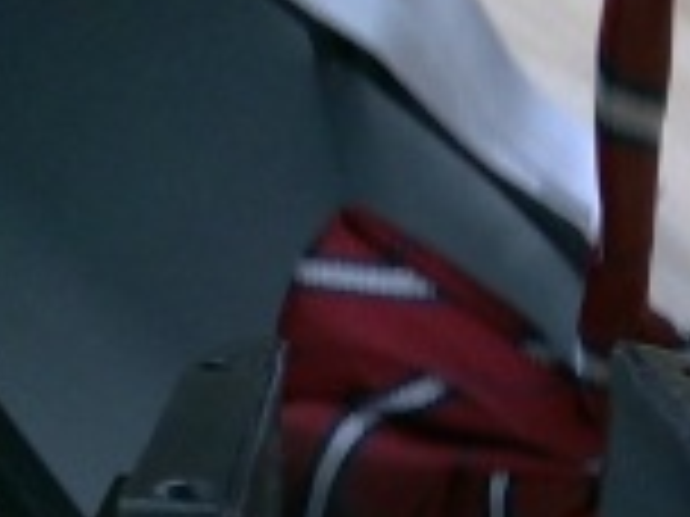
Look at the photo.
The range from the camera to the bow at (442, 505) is 172mm.
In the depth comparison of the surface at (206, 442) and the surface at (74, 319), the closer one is the surface at (206, 442).
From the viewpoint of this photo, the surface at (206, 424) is 83mm away.
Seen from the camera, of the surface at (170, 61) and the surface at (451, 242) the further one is the surface at (170, 61).
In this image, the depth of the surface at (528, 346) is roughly 143mm.
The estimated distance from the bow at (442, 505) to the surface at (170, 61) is 170mm.
